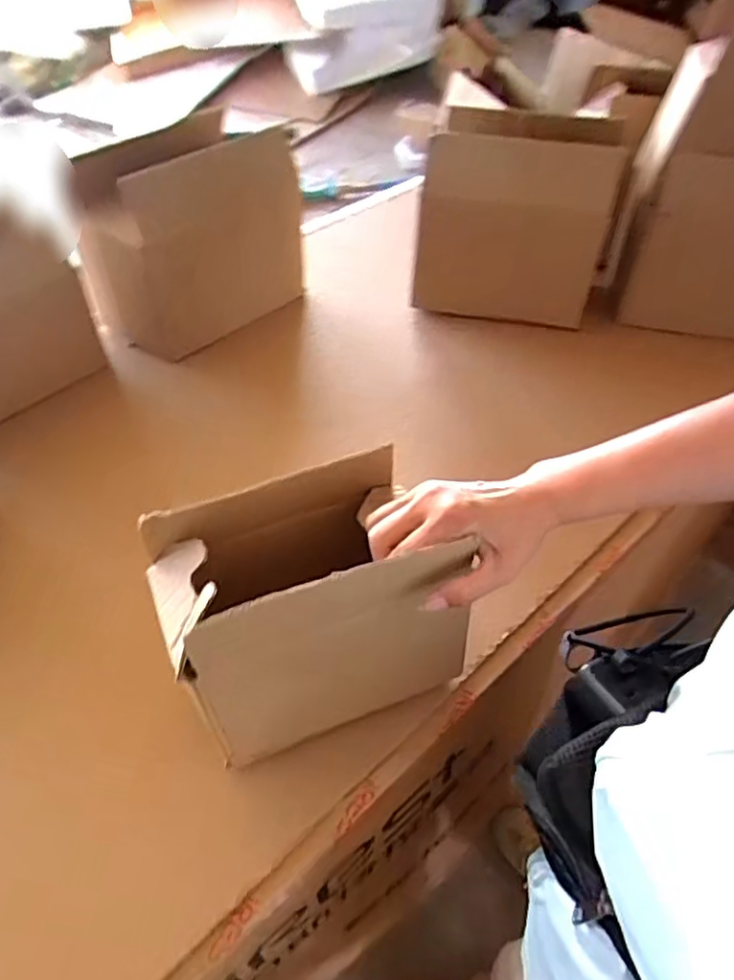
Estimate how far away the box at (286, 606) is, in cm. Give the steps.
Endpoints: (162, 637), (476, 546)
Actual size ≈ 23.7 cm
Apparent size = √((476 - 162)² + (637 - 546)²) = 327 px
Focal length ≈ 640 px
Distance from the camera = focal length · actual size / apparent size = 640 · 23.7 / 327 = 46.4 cm
